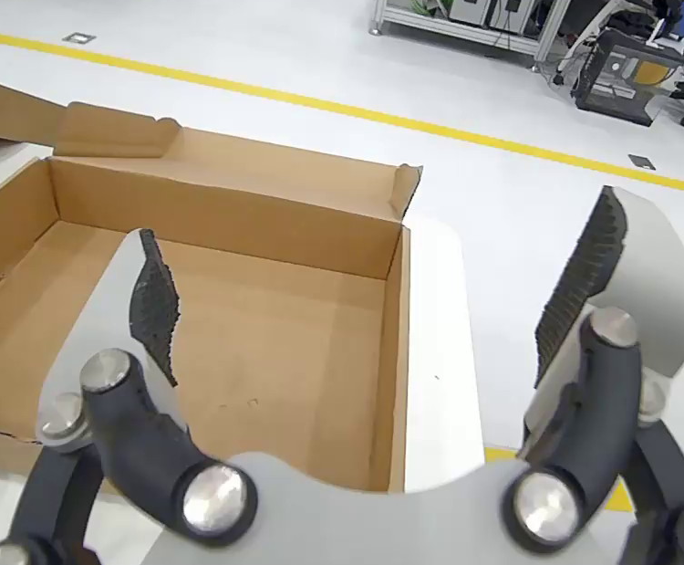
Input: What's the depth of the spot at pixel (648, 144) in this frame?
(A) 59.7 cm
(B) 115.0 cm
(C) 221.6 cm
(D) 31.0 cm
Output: (C)
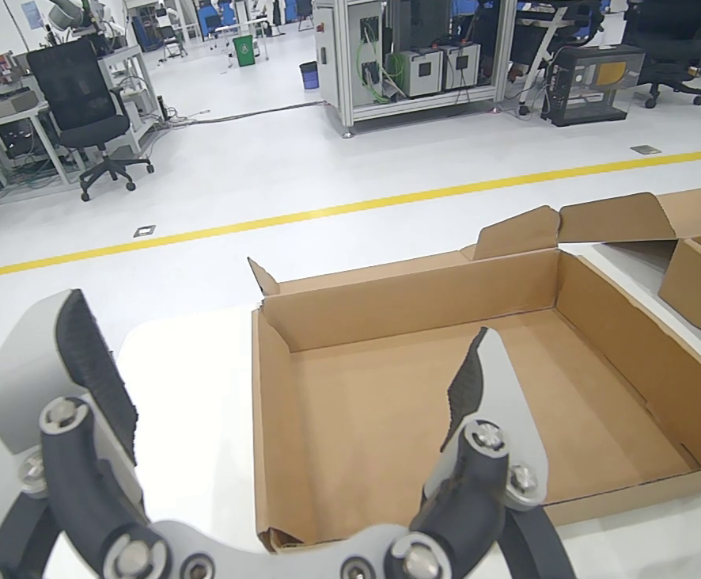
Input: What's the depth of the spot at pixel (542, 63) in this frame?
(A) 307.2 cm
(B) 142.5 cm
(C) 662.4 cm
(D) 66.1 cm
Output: (A)
